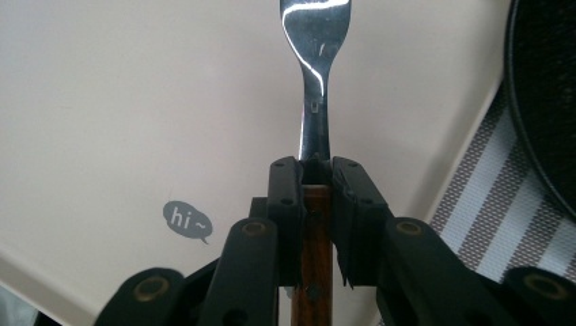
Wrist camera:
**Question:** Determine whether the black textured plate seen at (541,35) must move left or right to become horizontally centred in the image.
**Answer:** Left

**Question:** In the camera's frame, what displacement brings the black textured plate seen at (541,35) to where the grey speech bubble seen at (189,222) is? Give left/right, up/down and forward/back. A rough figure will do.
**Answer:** Left: 166mm; down: 89mm; forward: 45mm

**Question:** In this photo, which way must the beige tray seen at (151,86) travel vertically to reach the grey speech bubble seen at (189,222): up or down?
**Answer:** Down

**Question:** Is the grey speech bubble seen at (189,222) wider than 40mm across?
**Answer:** No

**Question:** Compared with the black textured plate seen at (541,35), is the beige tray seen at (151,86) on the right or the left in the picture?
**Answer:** Left

